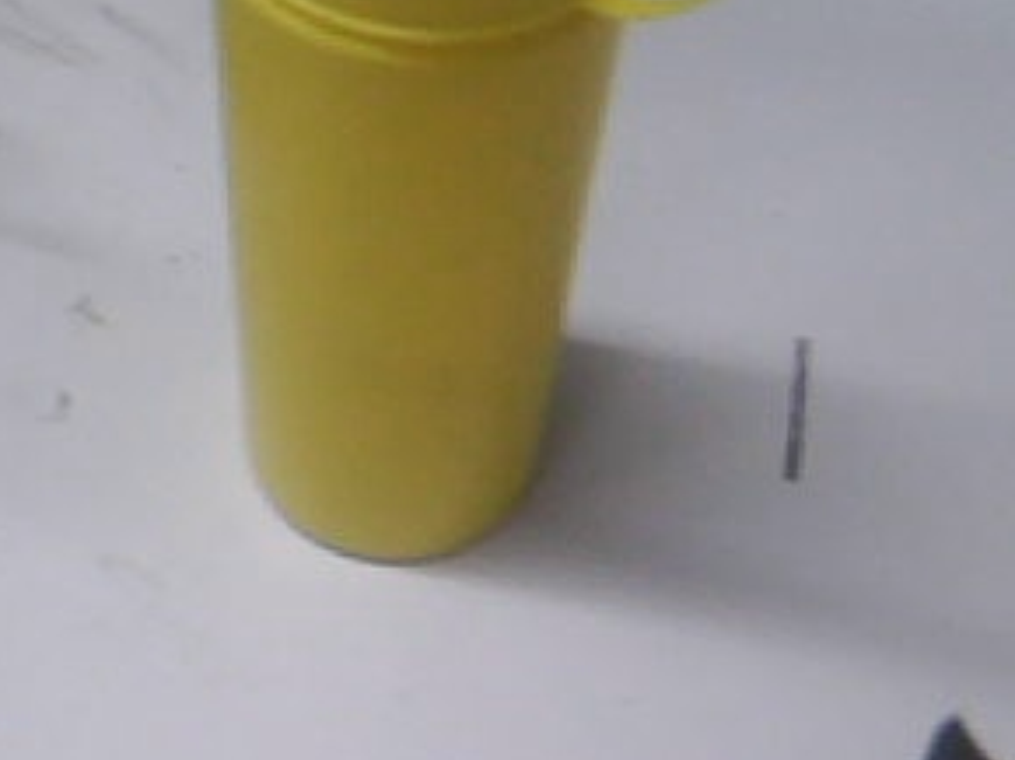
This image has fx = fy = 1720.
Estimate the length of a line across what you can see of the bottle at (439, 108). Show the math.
Physical span ≈ 5.6 cm
Edge pixels: (225, 108), (603, 108)
Apparent span = 603 - 225 = 378 px
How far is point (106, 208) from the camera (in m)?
0.397
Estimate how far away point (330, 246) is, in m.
0.267
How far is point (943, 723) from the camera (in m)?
0.336
